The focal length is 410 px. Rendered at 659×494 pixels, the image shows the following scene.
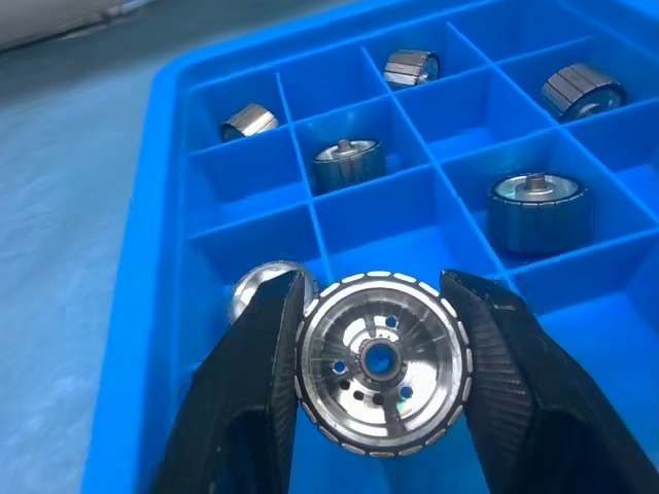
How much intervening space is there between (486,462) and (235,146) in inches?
6.71

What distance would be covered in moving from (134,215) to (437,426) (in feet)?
0.430

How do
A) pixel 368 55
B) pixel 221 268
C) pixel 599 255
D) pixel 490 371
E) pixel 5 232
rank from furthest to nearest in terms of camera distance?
pixel 5 232
pixel 368 55
pixel 221 268
pixel 599 255
pixel 490 371

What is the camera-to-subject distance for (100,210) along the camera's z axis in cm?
25.9

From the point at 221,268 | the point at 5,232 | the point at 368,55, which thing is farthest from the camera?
the point at 5,232

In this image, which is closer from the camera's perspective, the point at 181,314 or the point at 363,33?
the point at 181,314

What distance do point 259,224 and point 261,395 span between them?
110 mm

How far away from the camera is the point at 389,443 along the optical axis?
84 mm

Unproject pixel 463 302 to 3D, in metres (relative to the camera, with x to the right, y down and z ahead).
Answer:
(0.031, 0.012, 0.092)

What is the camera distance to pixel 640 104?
154 mm

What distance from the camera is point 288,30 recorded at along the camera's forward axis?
0.221 metres

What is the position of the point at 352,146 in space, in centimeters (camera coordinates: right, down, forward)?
(1.1, -5.0, 19.0)

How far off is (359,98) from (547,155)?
11.6cm

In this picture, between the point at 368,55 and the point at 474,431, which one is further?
the point at 368,55

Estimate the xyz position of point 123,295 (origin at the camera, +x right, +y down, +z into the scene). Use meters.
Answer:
(-0.066, 0.014, 0.128)

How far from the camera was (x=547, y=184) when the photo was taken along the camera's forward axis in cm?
15.0

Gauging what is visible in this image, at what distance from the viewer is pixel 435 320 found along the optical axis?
3.49 inches

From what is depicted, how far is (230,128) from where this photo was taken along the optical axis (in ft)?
0.697

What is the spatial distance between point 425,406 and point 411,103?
155 mm

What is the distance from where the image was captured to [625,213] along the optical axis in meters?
0.132

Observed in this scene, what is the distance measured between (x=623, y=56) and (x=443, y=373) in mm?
178

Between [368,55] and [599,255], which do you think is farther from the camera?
[368,55]

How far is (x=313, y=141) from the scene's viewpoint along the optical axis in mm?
201
